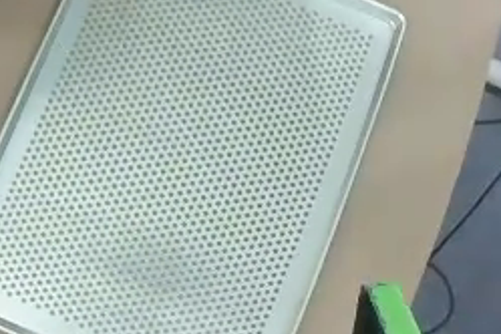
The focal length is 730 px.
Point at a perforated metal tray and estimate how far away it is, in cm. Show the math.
Location: (151, 220)
Edge pixels: (18, 96), (335, 227)
Apparent size = sqrt((335 - 18)^2 + (227 - 96)^2) = 343 px
Actual size: about 30.8 cm
Depth = focal length * actual size / apparent size = 730 * 30.8 / 343 = 65.6 cm
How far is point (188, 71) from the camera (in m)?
0.66
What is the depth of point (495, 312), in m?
1.47
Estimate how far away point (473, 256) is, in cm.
149.7
